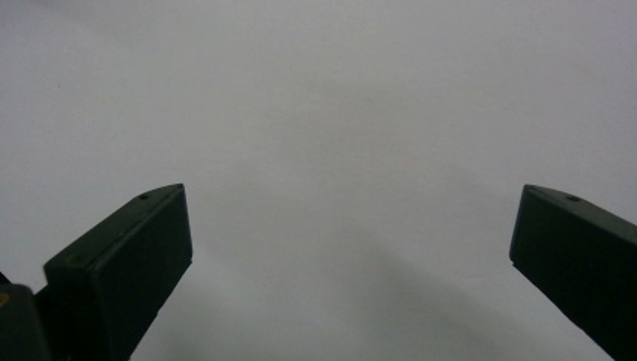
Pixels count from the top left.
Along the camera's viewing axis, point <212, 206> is 15.9 cm out.
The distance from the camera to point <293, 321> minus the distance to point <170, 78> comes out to -6.3 cm.
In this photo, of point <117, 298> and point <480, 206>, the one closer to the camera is point <117, 298>.
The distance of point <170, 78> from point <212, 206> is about 9.2 cm.
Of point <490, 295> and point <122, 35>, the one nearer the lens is point <490, 295>.
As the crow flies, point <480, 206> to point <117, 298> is 14.3 cm.
